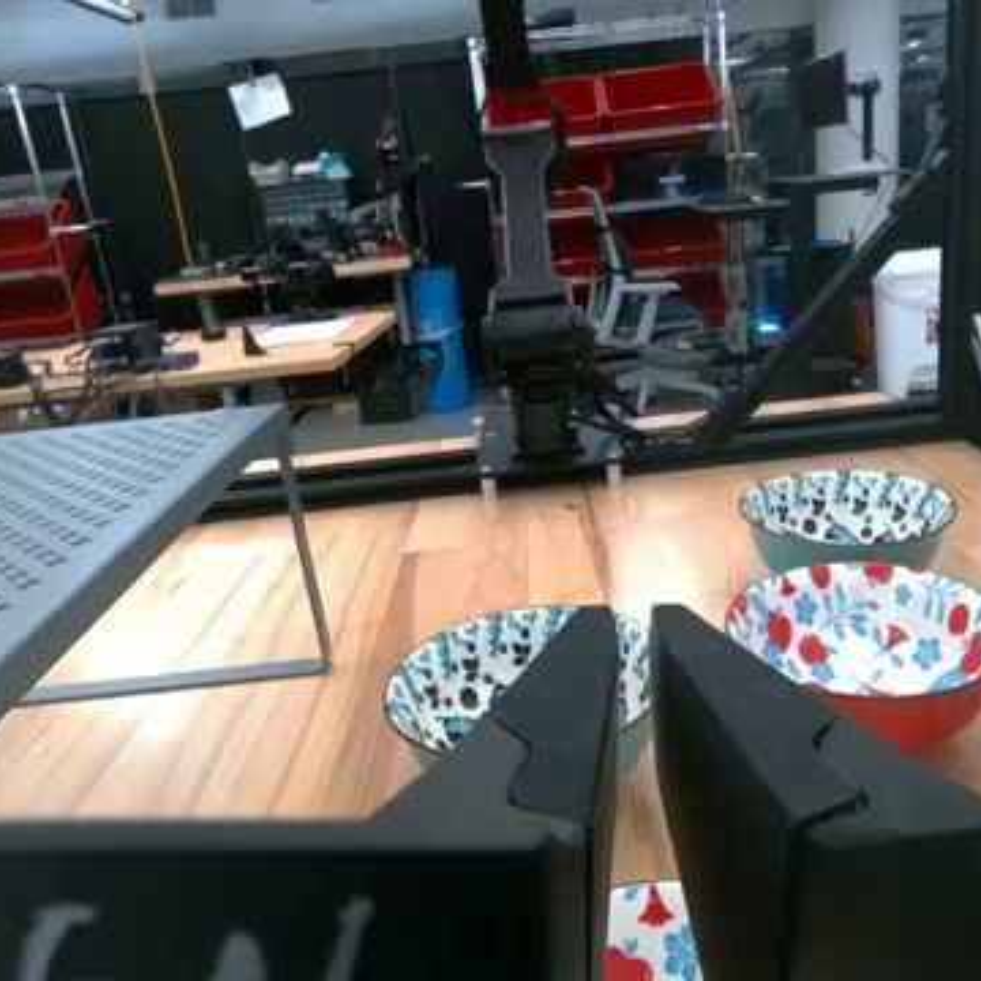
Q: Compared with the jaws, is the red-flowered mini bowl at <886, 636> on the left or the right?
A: right
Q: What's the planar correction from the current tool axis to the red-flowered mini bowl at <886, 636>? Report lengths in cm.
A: 14.8 cm to the right; 15.2 cm down
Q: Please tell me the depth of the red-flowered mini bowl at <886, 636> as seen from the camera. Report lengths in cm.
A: 42.5 cm
